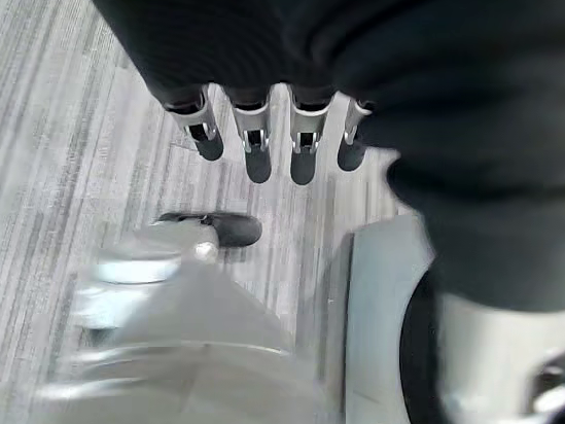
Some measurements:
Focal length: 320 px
What's the range from the camera to point 482,260?
A) 0.048 m B) 0.238 m C) 0.082 m D) 0.140 m
-> C
whats closer to the camera point 446,145 or point 525,418
A) point 525,418 B) point 446,145
-> B
I need the depth offset of point 159,330 relative to point 494,175, please.
A) 0.174 m B) 0.032 m C) 0.057 m D) 0.099 m
-> A
What is the direct line distance between point 525,418 and point 146,141?
A) 0.942 m B) 1.961 m C) 1.359 m D) 0.653 m
-> D
Next, the distance between point 482,260 and point 494,175.
A) 0.012 m B) 0.027 m
-> B
